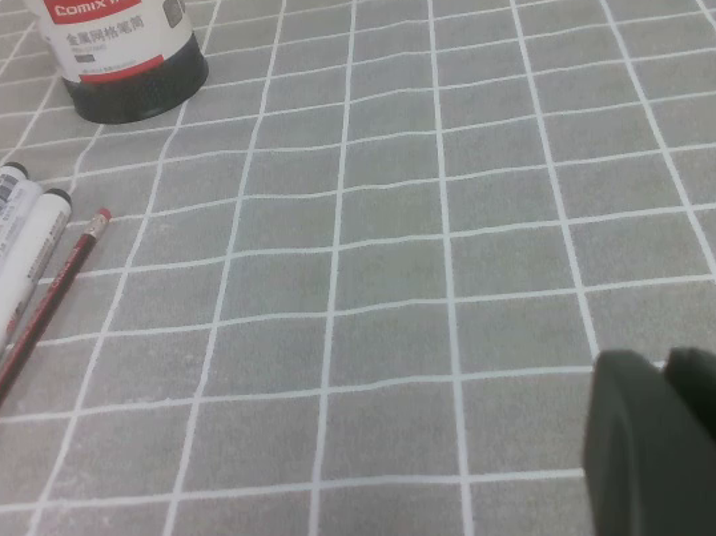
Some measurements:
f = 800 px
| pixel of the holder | (116,32) |
